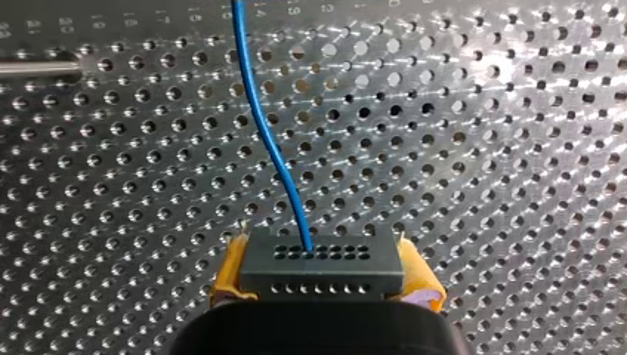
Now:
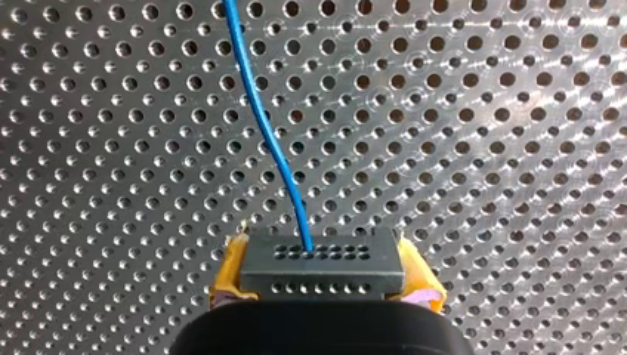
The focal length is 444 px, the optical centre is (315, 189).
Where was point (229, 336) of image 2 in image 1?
on the gripper
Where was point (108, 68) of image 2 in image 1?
out of view
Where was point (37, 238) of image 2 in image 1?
out of view
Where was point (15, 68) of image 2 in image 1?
out of view
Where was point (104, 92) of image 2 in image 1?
out of view
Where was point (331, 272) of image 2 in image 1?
moved
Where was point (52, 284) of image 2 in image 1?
out of view
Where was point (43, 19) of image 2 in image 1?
out of view
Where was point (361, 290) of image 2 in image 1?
moved
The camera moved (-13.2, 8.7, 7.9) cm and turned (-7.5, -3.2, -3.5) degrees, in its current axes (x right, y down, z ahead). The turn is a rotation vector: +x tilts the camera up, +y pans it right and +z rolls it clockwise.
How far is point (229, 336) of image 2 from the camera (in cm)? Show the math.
In image 1: it moves with the camera, so can't triangulate
Estimated depth ≈ 7.6 cm
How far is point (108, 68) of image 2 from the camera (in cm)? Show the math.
In image 1: out of view, so can't triangulate
Estimated depth ≈ 26.9 cm
